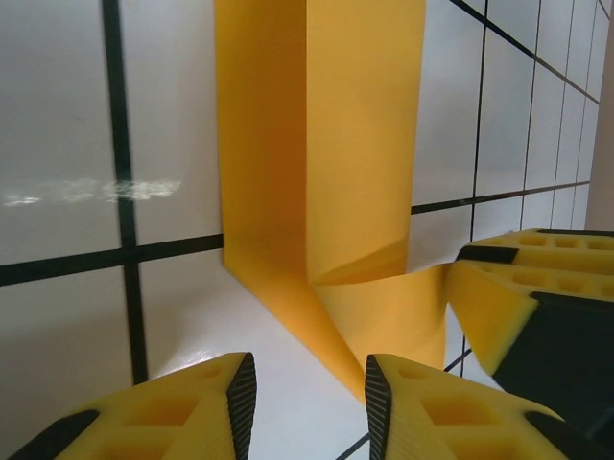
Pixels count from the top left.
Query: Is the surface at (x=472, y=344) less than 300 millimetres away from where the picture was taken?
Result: Yes
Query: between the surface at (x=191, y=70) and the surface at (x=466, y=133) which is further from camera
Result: The surface at (x=466, y=133)
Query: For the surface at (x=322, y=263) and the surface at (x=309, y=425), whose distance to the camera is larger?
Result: The surface at (x=309, y=425)
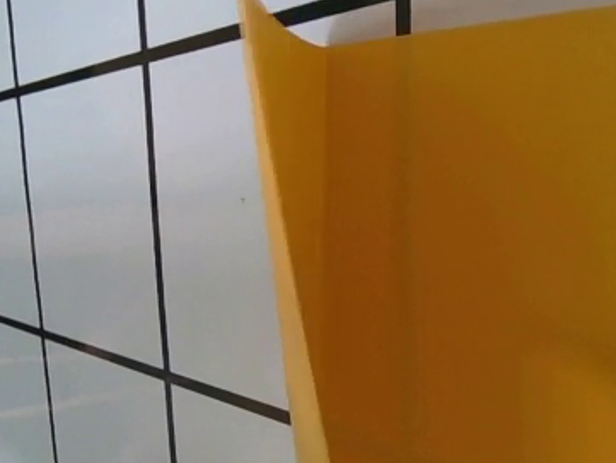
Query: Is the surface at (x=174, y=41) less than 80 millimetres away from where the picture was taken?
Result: No
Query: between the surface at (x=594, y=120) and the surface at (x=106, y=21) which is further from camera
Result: The surface at (x=106, y=21)
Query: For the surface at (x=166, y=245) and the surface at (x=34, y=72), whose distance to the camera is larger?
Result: The surface at (x=34, y=72)
